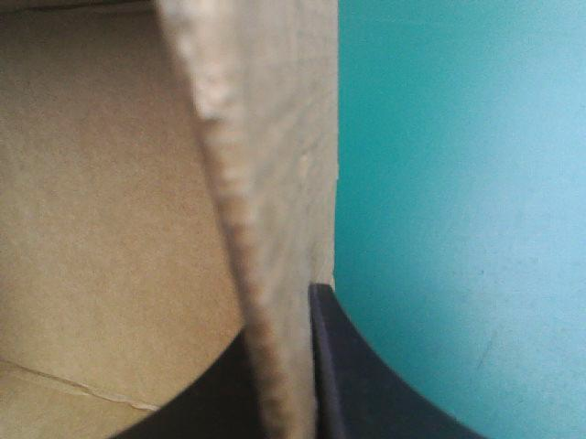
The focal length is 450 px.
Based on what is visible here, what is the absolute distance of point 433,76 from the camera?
37.5 cm

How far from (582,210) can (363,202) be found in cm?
14.4

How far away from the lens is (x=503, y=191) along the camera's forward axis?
319 millimetres

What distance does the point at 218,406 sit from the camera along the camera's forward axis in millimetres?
67

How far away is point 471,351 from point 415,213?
101mm

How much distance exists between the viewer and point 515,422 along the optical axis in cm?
26.7

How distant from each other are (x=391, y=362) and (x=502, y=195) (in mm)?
139

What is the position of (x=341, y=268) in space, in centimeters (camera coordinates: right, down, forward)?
(3.8, 5.3, 34.3)

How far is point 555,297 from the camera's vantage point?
28.3cm

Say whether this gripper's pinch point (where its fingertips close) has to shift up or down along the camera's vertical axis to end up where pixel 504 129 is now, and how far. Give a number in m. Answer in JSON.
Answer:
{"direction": "up", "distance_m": 0.083}

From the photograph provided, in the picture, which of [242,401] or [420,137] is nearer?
[242,401]

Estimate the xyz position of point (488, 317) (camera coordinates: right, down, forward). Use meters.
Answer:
(0.126, 0.077, 0.293)

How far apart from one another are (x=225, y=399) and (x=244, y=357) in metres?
0.014

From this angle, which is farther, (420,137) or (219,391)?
(420,137)

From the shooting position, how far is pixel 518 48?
1.163 feet

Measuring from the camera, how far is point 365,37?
1.370ft

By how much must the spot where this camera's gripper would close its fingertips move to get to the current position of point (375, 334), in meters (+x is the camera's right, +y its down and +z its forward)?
(0.057, 0.063, 0.193)

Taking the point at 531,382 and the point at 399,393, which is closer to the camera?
the point at 399,393

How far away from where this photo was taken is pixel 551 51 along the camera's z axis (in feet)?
1.127

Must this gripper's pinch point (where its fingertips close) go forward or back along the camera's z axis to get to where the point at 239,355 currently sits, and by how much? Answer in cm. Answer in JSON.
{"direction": "back", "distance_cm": 3.9}

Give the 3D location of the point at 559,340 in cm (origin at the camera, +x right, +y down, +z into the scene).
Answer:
(16.1, 8.6, 27.4)

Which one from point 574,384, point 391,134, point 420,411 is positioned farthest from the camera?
point 391,134

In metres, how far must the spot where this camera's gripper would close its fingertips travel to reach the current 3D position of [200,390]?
0.053

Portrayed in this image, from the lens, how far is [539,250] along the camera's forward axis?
0.296m

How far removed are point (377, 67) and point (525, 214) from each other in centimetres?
17.7

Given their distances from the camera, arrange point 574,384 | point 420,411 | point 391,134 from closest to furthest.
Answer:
point 420,411 → point 574,384 → point 391,134
